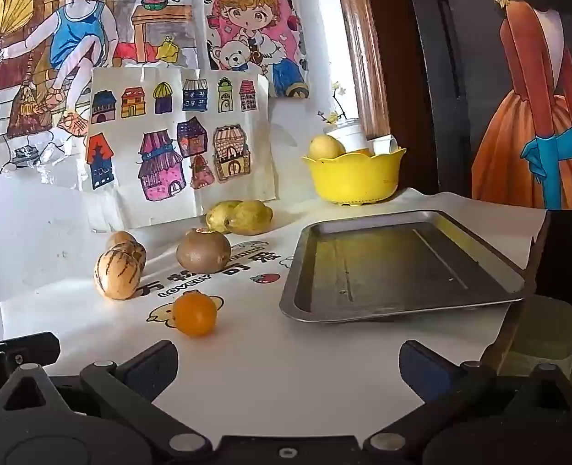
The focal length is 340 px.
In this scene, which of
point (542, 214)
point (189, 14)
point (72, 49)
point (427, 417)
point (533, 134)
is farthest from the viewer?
point (533, 134)

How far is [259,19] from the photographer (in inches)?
24.38

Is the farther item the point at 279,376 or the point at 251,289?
the point at 251,289

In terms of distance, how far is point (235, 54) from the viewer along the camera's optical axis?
1.952 feet

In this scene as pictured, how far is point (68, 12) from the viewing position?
0.36 meters

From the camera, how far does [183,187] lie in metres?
0.55

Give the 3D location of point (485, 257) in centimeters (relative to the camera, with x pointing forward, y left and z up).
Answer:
(29.3, -19.3, -2.1)

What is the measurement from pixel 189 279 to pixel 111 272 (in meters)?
0.09

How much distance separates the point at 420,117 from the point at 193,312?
0.80 metres

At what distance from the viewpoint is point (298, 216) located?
2.019 feet

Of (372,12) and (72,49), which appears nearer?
(72,49)

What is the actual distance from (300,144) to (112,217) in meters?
0.43

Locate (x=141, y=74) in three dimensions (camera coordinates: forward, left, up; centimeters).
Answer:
(46.5, 22.4, 25.2)

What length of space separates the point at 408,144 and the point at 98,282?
724 mm

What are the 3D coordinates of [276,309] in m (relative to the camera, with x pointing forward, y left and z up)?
(0.281, 0.008, -0.064)

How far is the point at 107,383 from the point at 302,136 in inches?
28.11

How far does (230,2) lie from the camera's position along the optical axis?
22.42 inches

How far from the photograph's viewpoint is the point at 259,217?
51.9 centimetres

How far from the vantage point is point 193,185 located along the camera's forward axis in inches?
21.97

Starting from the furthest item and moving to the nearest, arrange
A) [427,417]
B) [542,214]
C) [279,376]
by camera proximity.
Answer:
[542,214]
[279,376]
[427,417]

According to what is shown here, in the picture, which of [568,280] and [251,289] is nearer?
[251,289]

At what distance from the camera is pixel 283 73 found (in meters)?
0.68

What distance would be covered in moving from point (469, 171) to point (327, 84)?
1.484 feet
